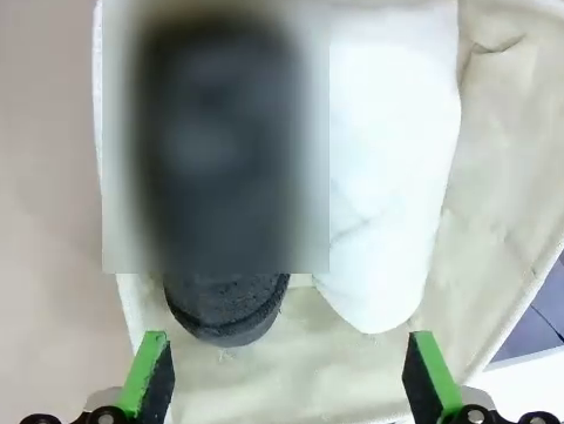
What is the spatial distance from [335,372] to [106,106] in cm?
25.8

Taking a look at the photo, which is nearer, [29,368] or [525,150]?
[525,150]

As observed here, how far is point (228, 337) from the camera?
10.10 inches

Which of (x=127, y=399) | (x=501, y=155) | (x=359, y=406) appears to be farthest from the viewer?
(x=359, y=406)

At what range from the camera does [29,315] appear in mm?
309

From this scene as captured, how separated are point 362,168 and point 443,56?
0.063m

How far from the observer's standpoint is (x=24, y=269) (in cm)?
27.9

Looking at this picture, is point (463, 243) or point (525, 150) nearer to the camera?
point (525, 150)

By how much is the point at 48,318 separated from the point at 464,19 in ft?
1.228

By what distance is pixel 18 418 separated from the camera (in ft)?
1.328

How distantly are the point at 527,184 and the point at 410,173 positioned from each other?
8.5cm

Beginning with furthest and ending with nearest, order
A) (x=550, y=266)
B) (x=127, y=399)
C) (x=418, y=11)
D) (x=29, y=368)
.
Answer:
(x=29, y=368) → (x=550, y=266) → (x=418, y=11) → (x=127, y=399)

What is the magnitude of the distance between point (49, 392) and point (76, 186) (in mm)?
270

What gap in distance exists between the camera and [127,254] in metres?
0.149

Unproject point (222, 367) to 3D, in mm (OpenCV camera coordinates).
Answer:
(-44, 112, 294)

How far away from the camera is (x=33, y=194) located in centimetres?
24.7

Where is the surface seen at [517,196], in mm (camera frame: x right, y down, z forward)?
(143, -11, 233)

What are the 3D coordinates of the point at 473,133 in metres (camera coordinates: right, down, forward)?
(0.124, -0.053, 0.257)

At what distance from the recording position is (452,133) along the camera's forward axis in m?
0.198

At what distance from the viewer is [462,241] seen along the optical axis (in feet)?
0.939

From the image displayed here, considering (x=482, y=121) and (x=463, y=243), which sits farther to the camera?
(x=463, y=243)

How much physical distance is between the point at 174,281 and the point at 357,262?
0.345 ft

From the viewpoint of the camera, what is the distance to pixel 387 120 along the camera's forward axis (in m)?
0.179
